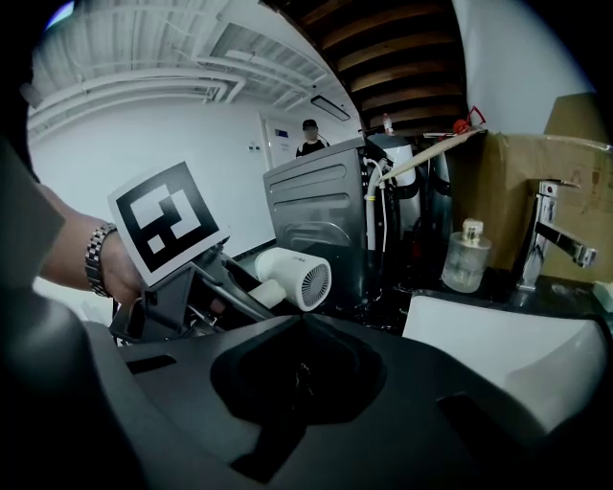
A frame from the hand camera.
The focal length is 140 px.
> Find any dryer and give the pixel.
(292, 276)
